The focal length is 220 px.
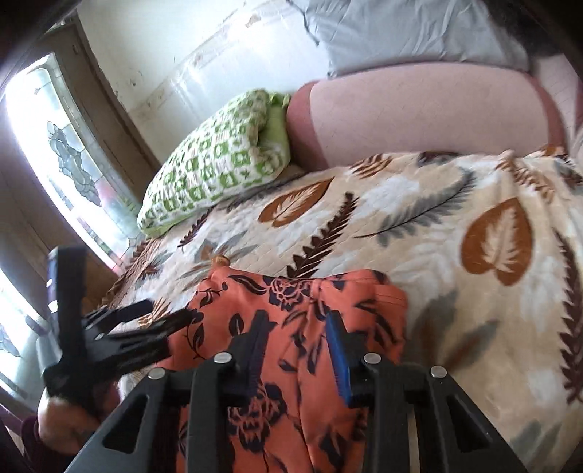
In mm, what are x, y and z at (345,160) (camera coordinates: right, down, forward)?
(113, -218, 478)

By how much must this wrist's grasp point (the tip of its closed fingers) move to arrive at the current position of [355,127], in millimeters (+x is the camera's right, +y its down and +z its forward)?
(128, -318, 296)

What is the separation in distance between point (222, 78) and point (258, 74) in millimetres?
159

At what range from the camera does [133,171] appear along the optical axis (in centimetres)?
88.2

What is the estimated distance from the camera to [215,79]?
643mm

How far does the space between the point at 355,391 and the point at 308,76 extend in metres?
0.821

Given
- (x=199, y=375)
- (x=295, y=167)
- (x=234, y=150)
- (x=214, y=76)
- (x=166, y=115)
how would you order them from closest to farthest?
1. (x=199, y=375)
2. (x=234, y=150)
3. (x=295, y=167)
4. (x=214, y=76)
5. (x=166, y=115)

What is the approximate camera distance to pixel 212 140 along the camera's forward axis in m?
0.465

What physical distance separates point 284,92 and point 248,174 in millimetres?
461

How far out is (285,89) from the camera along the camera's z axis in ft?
2.099

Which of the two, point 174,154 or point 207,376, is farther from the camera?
point 174,154

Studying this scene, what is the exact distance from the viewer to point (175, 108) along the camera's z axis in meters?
0.777

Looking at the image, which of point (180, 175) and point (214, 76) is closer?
point (180, 175)

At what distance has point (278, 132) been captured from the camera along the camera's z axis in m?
0.499

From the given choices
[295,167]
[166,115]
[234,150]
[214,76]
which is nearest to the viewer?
[234,150]

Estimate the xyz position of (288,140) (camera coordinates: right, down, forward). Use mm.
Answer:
(-20, -281, 501)

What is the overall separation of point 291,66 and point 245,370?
0.832 meters

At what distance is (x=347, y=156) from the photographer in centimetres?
47.1

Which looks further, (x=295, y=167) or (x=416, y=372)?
(x=295, y=167)

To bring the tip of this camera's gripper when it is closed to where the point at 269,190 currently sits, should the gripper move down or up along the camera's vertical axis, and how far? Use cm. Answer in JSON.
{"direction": "up", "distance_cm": 18.2}

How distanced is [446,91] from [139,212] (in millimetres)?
1302

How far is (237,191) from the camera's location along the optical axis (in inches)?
18.78

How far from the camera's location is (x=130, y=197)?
0.886m

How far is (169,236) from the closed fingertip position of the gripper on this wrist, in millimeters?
609

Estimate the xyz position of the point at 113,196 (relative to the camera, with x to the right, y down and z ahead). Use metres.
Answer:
(-0.892, -0.285, 0.800)

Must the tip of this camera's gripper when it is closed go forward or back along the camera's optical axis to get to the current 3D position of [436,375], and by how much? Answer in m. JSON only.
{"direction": "back", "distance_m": 0.064}

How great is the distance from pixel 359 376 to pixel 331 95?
1.835 feet
